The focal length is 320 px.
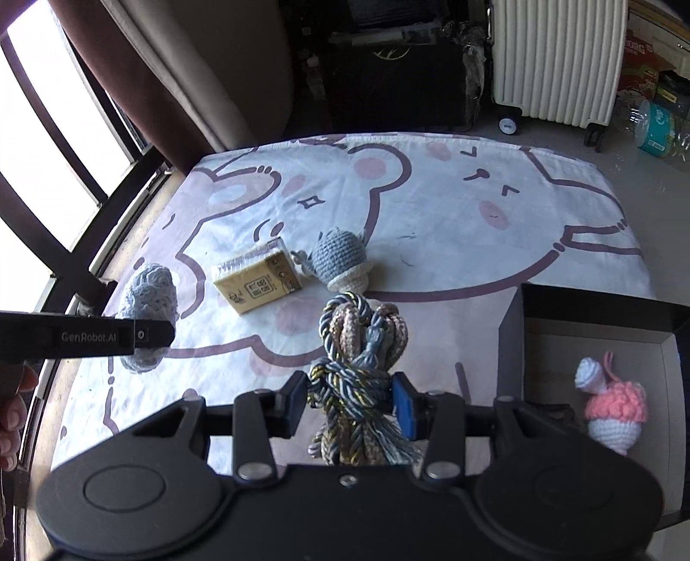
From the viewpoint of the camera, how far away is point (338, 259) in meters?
0.274

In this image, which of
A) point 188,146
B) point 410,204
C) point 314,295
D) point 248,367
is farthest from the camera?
point 188,146

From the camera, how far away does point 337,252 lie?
275mm

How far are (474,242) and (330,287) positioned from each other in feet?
0.510

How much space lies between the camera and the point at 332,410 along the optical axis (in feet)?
0.417

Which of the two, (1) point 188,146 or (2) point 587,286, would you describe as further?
(1) point 188,146

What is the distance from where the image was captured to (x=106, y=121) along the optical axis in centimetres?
42.8

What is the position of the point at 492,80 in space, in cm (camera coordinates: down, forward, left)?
(-56.2, 62.4, -36.1)

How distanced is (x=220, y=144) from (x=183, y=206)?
0.148 meters

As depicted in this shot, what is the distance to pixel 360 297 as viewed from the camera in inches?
5.91

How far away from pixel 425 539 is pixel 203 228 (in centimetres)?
45.7

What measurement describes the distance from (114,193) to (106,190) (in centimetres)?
3.3

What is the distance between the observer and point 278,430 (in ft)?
0.309

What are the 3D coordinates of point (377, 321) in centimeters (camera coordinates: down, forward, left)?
(1.0, 14.4, -1.1)

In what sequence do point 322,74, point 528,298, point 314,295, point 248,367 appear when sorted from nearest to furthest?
point 528,298, point 248,367, point 314,295, point 322,74

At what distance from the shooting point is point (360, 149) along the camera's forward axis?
1.421 ft

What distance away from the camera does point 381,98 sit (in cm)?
66.5

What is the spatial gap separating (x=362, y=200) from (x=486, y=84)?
2.104 ft

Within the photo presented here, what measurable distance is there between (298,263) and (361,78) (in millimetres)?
591

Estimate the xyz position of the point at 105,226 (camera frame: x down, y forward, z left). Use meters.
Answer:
(-0.138, 0.462, 0.463)

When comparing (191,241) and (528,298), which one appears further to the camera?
(191,241)

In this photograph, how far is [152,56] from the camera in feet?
1.025

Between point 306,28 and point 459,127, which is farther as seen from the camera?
point 306,28
